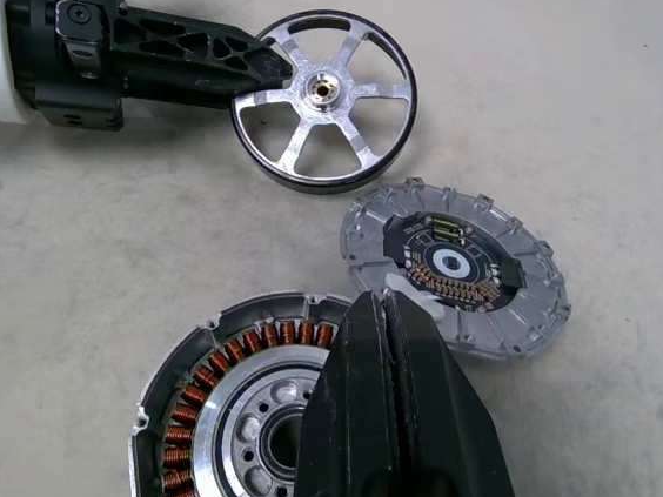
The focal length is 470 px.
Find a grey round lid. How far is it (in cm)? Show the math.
Position in the image: (442, 246)
Edge pixels: (357, 199), (560, 332)
Size in pixels = sqrt((560 - 357)^2 + (332 - 199)^2) = 243 px
Real size ≈ 8.2 cm
Depth = focal length * real size / size in pixels = 470 * 8.2 / 243 = 15.9 cm
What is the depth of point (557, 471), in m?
0.142
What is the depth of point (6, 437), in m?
0.130
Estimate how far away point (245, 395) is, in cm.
11.7
